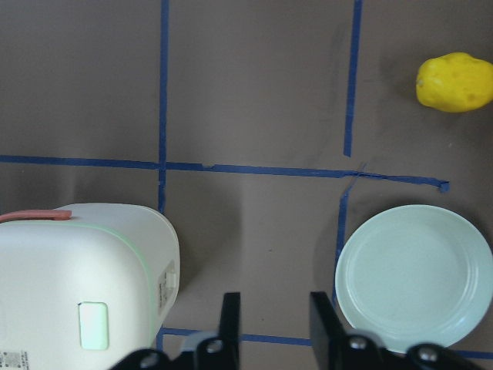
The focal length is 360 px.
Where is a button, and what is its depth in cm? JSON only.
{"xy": [93, 312], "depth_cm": 28.9}
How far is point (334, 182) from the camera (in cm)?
43.2
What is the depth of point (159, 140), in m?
0.441
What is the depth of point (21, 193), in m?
0.467
